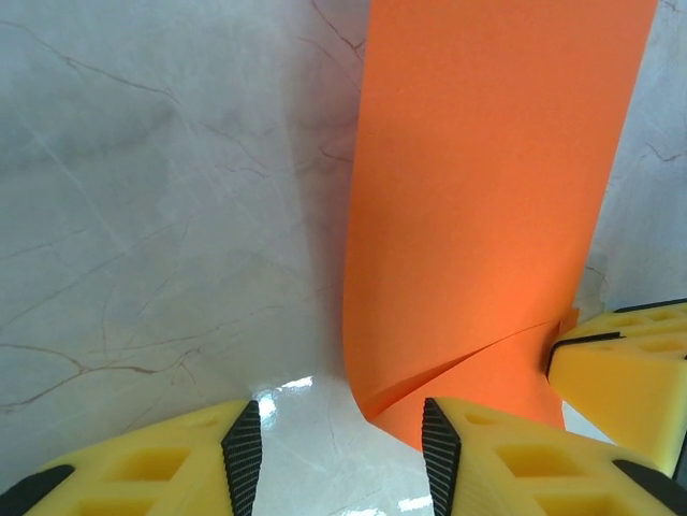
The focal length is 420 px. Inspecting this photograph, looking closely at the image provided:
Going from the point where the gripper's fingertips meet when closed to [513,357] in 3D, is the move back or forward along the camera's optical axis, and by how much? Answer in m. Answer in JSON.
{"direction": "forward", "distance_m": 0.041}

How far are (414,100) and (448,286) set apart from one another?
47 mm

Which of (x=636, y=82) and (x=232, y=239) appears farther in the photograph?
(x=636, y=82)

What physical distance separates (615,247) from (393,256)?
0.109 meters

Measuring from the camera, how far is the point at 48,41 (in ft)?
0.202

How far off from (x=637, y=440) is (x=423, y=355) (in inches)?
2.63

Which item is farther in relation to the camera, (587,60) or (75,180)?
(587,60)

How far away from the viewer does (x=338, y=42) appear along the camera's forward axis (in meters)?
0.085

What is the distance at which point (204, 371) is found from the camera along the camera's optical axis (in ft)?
0.280

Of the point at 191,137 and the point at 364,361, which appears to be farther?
the point at 364,361

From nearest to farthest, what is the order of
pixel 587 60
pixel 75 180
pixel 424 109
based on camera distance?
1. pixel 75 180
2. pixel 424 109
3. pixel 587 60

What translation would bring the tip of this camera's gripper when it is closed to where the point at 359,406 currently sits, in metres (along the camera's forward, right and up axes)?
(0.015, 0.005, -0.002)

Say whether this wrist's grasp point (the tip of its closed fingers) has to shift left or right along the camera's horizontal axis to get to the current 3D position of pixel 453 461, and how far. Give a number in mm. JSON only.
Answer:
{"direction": "right", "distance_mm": 19}

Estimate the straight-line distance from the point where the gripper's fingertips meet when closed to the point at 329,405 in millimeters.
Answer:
11

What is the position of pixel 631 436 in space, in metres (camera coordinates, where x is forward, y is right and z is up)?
(0.119, 0.084, -0.050)

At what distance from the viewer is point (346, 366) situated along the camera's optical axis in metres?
0.103

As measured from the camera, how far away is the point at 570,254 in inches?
5.44

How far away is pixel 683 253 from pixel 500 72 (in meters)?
0.151

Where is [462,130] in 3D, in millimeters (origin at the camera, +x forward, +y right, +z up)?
(101, 30, 31)

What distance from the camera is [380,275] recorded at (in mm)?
98

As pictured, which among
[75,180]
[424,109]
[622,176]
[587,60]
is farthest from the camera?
[622,176]

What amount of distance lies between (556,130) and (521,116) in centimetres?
1.7

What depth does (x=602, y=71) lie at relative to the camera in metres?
0.126

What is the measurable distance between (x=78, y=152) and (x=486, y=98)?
0.089 m

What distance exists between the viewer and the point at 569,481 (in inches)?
2.24

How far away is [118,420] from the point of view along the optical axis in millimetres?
79

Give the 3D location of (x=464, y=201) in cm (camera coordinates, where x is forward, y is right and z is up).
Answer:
(10.6, 3.2, 1.5)
